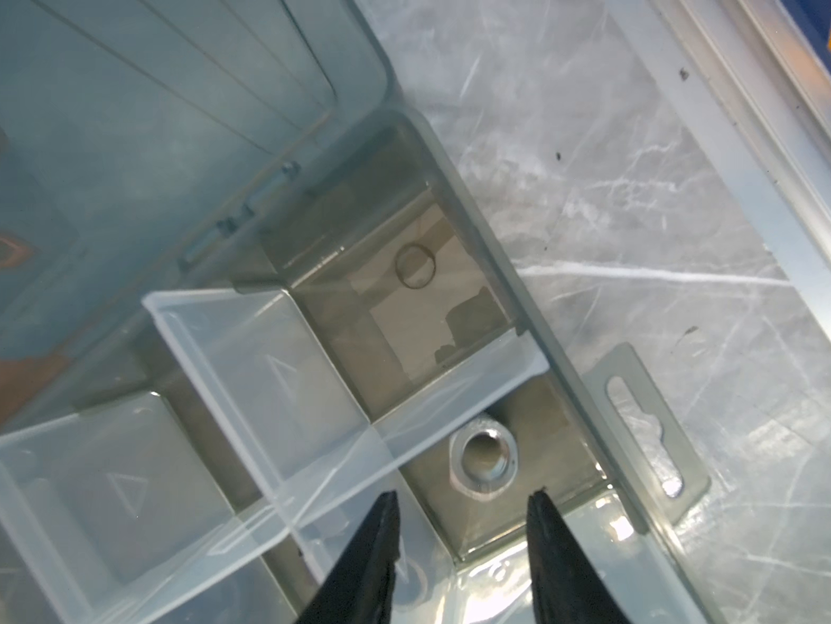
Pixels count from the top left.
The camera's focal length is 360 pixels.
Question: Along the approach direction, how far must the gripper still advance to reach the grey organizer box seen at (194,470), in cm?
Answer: 4.0 centimetres more.

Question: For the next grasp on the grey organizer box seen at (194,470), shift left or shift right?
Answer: Left, judging by the image.

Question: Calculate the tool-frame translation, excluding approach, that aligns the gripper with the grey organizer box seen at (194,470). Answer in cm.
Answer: The gripper should go 11.2 centimetres left and 3.3 centimetres down.

